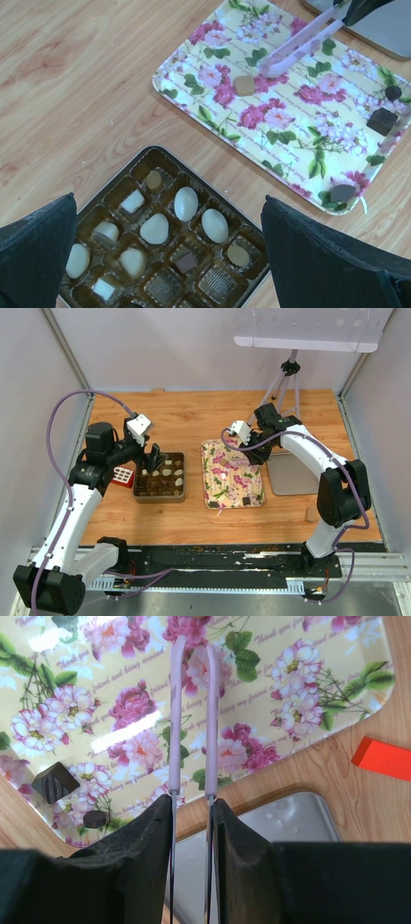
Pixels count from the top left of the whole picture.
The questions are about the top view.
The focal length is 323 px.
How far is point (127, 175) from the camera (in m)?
0.352
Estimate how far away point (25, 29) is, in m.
0.487
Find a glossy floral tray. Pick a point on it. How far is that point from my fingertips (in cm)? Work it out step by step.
Where the fingertips would meet: at (168, 202), depth ≈ 14.9 cm
Glossy floral tray: at (183, 63), depth ≈ 45.0 cm
Ahead = object depth - fingertip depth = 45.0 - 14.9 = 30.1 cm
Right of the fingertips ≈ 1.8 cm
Down from the fingertips ≈ -15.9 cm
Total distance = sqrt(ahead^2 + right^2 + down^2) = sqrt(30.1^2 + 1.8^2 + (-15.9)^2) = 34.1 cm
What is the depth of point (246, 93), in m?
0.426
